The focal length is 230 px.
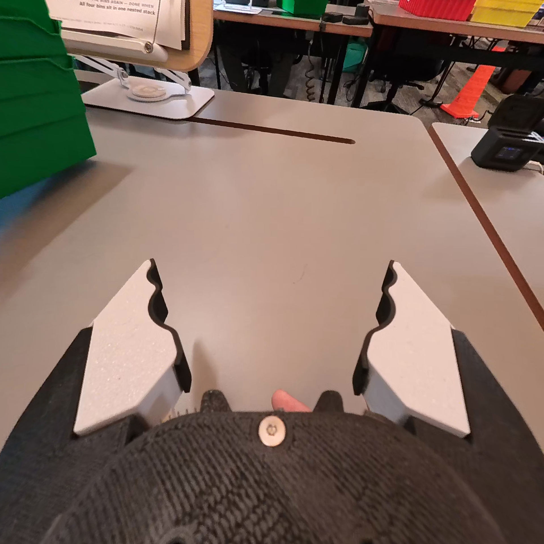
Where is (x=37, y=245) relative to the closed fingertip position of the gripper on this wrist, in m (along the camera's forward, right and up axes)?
(0.079, -0.237, 0.013)

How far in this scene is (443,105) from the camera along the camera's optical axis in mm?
2506

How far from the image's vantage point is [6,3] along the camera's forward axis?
0.19 m

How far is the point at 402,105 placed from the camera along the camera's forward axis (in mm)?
2525

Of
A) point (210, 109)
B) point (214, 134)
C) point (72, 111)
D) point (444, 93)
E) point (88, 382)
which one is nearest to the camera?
point (88, 382)

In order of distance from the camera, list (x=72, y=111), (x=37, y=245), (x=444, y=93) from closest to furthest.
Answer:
(x=37, y=245), (x=72, y=111), (x=444, y=93)

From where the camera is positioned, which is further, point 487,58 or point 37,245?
point 487,58

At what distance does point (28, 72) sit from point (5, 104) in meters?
0.04

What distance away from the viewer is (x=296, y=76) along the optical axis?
9.182 ft

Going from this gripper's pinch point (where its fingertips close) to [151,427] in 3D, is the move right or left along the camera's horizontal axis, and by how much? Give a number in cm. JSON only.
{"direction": "left", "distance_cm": 3.3}

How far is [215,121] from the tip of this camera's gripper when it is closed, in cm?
39.9

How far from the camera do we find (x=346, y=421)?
2.02 inches

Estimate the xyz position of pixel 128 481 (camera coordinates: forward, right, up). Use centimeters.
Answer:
(4.3, -2.7, -3.9)

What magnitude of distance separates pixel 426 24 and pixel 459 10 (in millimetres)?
196

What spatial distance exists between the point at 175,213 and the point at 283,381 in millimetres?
220

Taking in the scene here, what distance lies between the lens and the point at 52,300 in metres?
0.20

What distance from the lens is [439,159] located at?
1.298ft

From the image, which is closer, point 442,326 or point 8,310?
point 442,326

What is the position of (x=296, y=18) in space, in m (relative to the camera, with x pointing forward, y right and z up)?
(1.139, 0.122, 1.263)

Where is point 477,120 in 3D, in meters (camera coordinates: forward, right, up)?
(2.432, 2.188, 1.614)

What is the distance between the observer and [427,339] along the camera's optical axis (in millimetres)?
76

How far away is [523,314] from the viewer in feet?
0.73

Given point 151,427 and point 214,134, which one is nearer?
point 151,427

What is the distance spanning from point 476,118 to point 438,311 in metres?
3.62

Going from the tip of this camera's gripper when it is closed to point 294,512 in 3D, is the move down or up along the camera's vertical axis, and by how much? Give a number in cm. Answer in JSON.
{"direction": "down", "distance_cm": 5.6}

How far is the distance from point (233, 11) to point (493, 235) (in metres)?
1.57

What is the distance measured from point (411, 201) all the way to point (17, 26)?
44.9 centimetres
